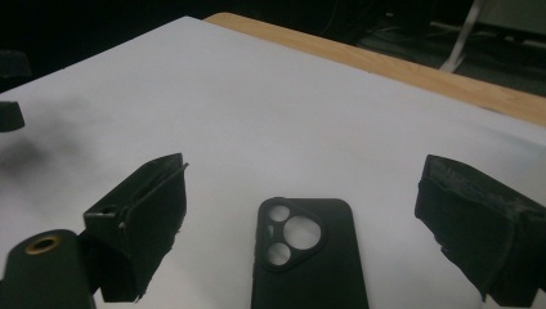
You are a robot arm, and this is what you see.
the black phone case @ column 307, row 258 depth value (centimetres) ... 20
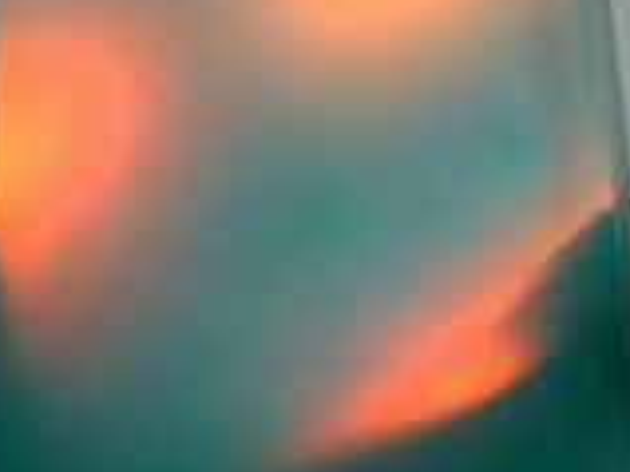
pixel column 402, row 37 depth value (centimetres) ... 9
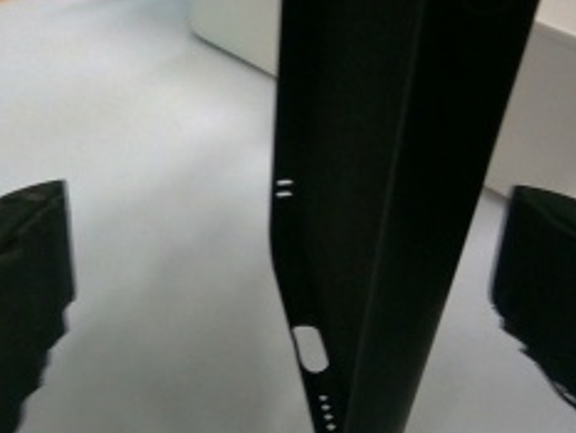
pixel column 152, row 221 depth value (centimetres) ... 24
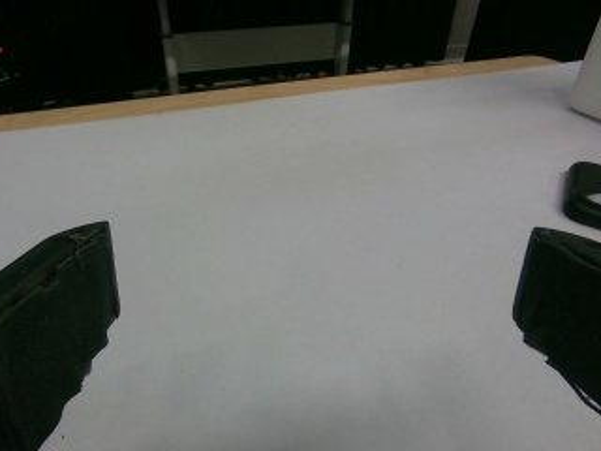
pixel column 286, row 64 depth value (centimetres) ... 184
